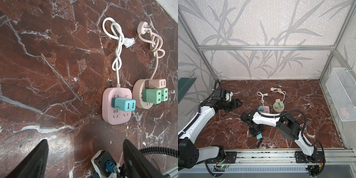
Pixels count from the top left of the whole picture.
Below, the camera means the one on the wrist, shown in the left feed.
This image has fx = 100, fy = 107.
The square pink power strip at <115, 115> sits 20.6 cm from the gripper's fingertips.
